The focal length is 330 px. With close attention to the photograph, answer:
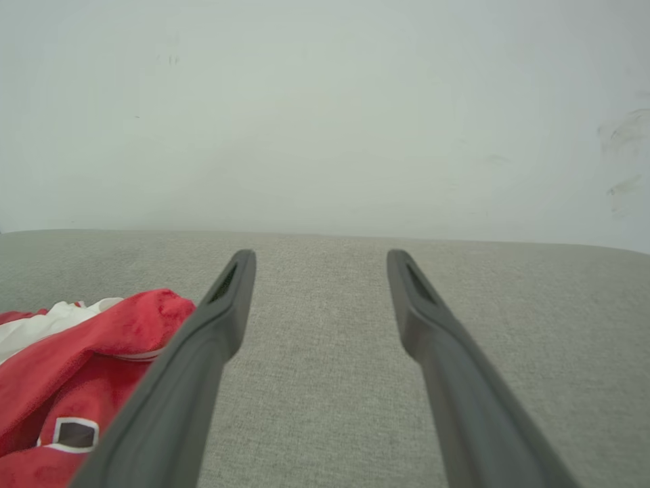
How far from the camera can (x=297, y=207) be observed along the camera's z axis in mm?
641

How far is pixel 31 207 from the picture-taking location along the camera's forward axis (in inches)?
29.48

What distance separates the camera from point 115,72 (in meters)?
0.574

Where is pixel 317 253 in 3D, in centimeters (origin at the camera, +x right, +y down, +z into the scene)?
(-1.0, 1.2, 41.5)

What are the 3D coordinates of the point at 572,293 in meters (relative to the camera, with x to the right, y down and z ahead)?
(0.246, 0.049, 0.328)

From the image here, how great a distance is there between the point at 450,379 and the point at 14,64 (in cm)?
90.0

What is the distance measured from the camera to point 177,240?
0.475 m

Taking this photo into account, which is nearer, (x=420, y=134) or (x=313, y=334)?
(x=313, y=334)

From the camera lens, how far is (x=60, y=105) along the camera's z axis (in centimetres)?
61.8

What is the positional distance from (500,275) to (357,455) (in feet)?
0.825

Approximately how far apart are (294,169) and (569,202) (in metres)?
0.480

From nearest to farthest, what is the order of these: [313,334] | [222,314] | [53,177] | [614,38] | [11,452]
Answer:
[222,314] → [11,452] → [313,334] → [614,38] → [53,177]

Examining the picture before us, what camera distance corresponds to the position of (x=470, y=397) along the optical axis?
0.064 meters

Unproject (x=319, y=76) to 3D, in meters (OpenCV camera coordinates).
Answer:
(-0.009, -0.272, 0.531)

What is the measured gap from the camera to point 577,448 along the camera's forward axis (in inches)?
7.74

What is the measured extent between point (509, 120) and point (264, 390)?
0.533m

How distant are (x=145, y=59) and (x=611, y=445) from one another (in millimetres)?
755

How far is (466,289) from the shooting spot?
334 mm

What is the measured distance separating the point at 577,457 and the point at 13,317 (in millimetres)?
436

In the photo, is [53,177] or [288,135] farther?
[53,177]

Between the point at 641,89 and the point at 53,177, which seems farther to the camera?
the point at 53,177

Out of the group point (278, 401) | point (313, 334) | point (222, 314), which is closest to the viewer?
point (222, 314)

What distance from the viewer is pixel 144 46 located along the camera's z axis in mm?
547
